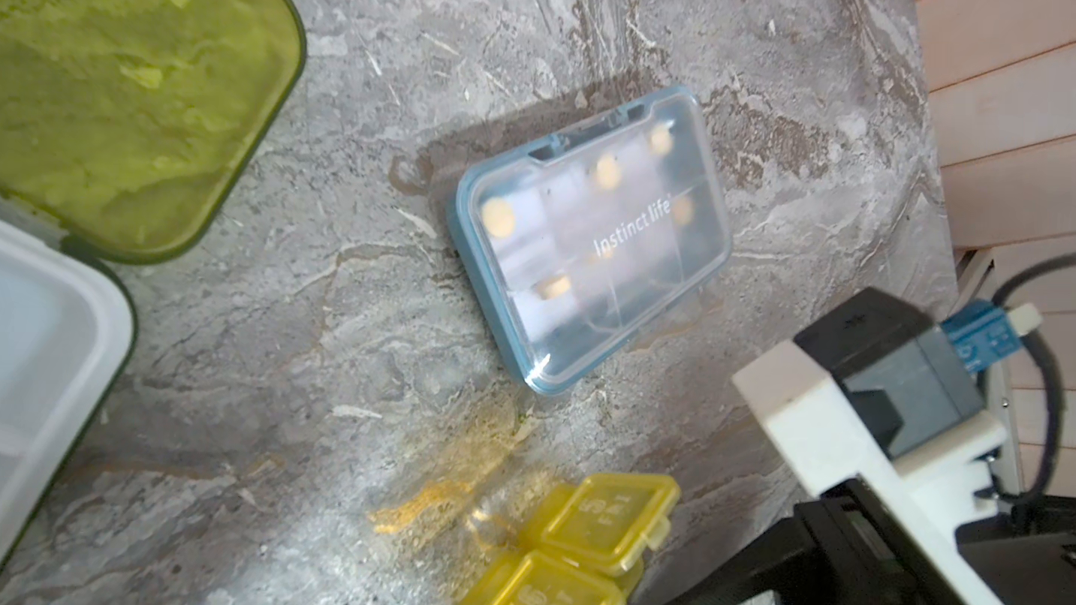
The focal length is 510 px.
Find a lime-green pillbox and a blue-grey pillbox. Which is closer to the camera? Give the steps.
Lime-green pillbox: pixel (56, 55), depth ≈ 10.3 cm
Blue-grey pillbox: pixel (589, 235), depth ≈ 15.8 cm
Comparison: 10.3 < 15.8
Closer to the camera: lime-green pillbox
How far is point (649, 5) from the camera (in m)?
0.20
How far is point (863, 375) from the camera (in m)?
0.13
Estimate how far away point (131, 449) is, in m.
0.11
